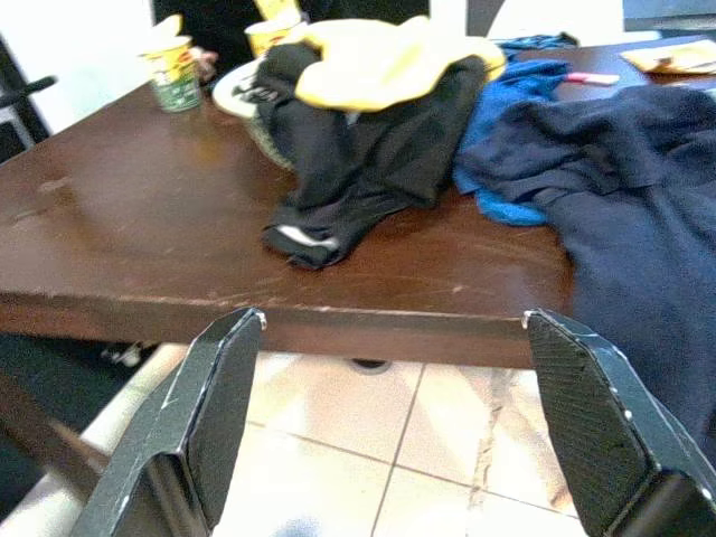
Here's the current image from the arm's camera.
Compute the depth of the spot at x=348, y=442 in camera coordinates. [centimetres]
101.7
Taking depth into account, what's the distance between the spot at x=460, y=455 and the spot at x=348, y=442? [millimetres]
243
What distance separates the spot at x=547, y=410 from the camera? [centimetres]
10.0
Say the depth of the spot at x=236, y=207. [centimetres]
46.0
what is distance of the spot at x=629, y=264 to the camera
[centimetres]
28.3
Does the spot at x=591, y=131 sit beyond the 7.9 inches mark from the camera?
Yep
